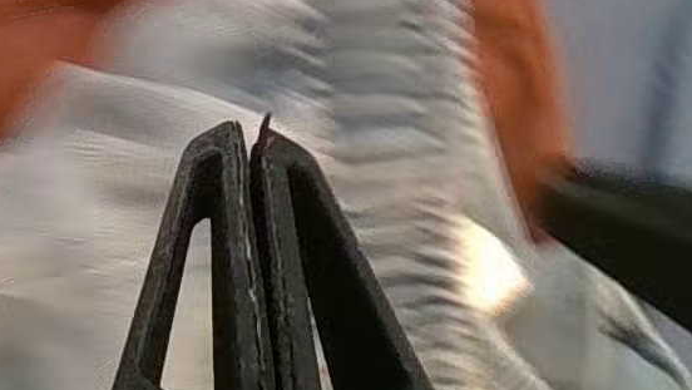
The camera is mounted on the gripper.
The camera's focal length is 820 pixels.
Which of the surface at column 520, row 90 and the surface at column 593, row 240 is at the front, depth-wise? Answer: The surface at column 593, row 240
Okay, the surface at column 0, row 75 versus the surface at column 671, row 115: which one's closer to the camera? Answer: The surface at column 0, row 75
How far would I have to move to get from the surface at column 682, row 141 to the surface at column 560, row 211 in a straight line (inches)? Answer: 9.6 in
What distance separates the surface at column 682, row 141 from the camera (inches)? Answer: 16.1 in
